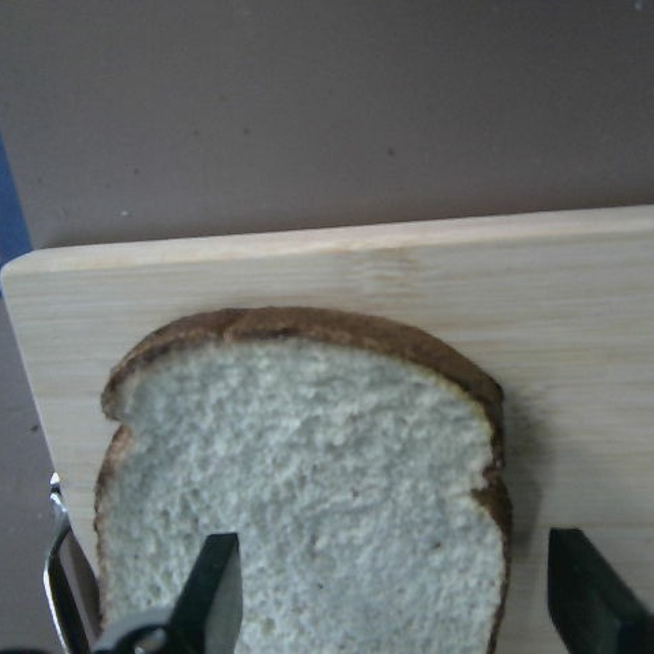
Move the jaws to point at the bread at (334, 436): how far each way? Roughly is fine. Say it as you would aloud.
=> fourteen millimetres to the left; thirty-six millimetres up
